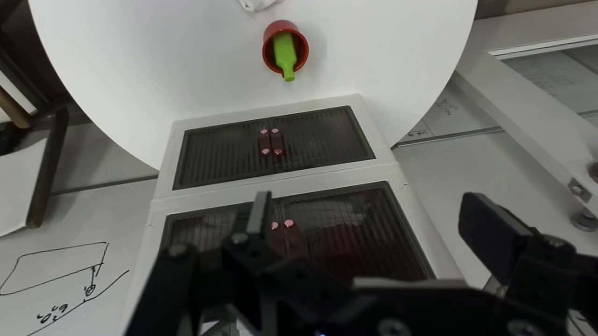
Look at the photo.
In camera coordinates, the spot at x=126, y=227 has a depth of 102.6 cm.
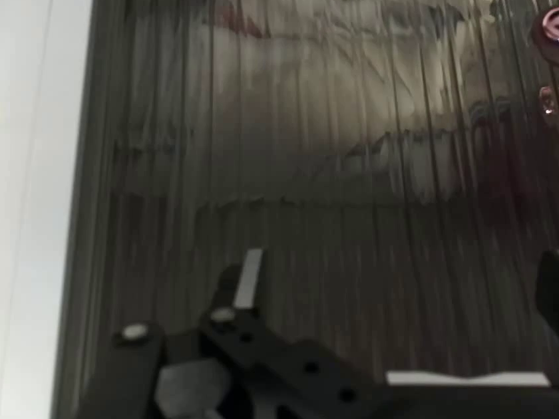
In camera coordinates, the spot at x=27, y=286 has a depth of 17.8 cm.
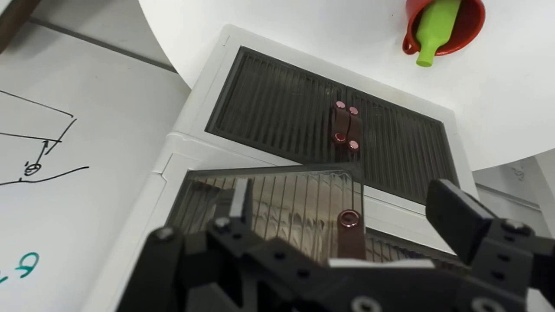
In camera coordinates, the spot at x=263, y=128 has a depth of 44.0 cm.
